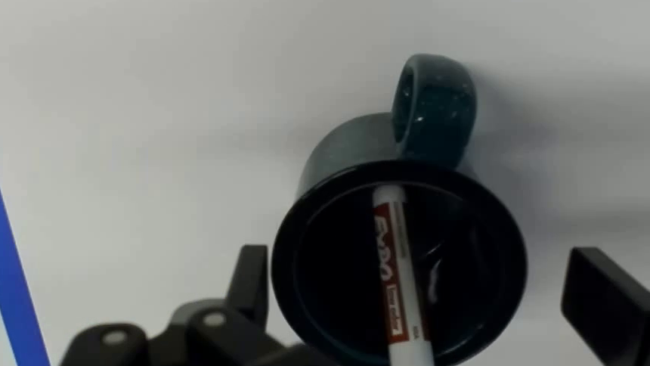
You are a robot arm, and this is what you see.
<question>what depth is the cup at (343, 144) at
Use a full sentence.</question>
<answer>The cup at (343, 144) lies at roughly 25.6cm from the camera.</answer>
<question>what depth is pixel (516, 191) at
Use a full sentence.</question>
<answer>Pixel (516, 191) lies at roughly 30.9cm from the camera.</answer>
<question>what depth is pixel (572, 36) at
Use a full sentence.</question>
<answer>Pixel (572, 36) lies at roughly 27.9cm from the camera.</answer>
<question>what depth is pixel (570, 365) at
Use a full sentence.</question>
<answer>Pixel (570, 365) lies at roughly 35.1cm from the camera.</answer>
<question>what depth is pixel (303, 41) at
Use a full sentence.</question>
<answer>Pixel (303, 41) lies at roughly 28.3cm from the camera.</answer>
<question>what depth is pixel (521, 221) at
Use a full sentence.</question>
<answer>Pixel (521, 221) lies at roughly 31.6cm from the camera.</answer>
